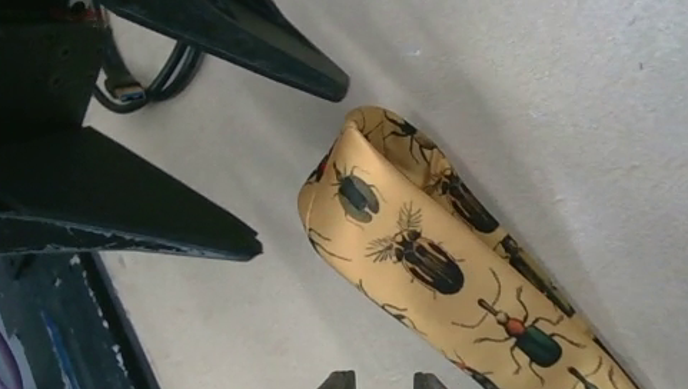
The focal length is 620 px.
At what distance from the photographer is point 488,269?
0.172m

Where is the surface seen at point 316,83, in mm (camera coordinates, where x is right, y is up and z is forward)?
(-7, 30, 174)

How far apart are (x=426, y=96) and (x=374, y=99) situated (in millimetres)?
24

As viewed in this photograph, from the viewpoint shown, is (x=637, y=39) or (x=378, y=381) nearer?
(x=637, y=39)

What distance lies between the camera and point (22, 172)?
0.604 ft

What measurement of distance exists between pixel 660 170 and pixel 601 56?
0.037 m

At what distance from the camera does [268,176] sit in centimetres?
28.0

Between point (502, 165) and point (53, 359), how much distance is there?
359mm

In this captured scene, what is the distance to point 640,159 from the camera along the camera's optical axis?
168 mm

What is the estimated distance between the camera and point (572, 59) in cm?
18.1

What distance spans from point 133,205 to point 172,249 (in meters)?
0.018

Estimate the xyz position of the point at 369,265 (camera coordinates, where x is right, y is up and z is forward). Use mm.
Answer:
(8, -20, 177)

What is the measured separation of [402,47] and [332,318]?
11.0 cm

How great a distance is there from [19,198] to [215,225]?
0.056m

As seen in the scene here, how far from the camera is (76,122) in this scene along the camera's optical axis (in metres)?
0.219

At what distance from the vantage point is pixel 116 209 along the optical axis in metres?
0.188

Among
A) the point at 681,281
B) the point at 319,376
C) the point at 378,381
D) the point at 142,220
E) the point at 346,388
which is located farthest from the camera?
the point at 319,376

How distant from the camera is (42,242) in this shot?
178 millimetres

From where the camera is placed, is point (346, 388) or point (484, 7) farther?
point (484, 7)

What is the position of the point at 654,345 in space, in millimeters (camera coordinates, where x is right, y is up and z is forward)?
(86, -42, 165)

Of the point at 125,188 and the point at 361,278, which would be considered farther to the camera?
the point at 125,188

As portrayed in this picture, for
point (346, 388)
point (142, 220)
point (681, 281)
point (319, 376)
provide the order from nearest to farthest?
point (346, 388) → point (681, 281) → point (142, 220) → point (319, 376)

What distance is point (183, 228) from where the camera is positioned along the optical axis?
0.195 metres
